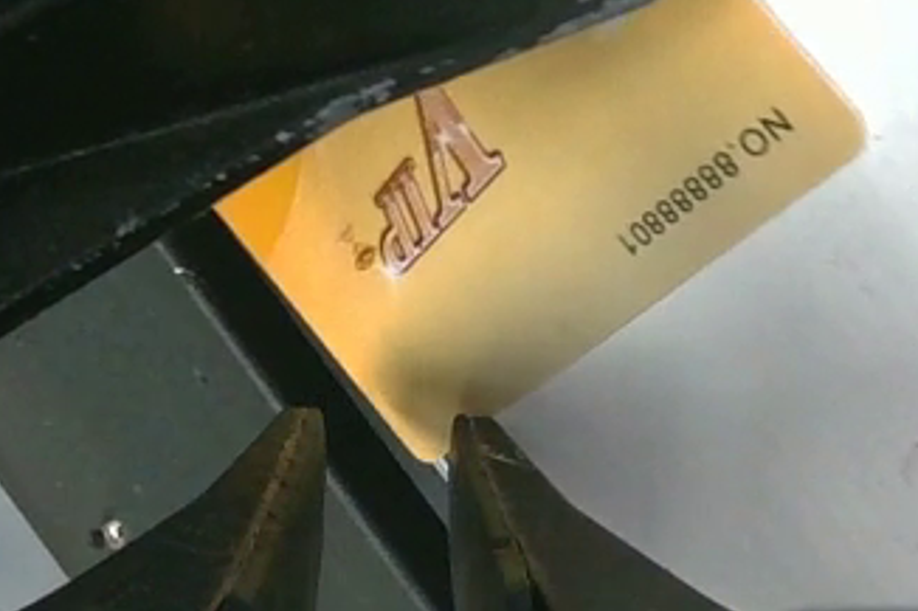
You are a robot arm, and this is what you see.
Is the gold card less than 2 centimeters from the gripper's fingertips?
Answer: nope
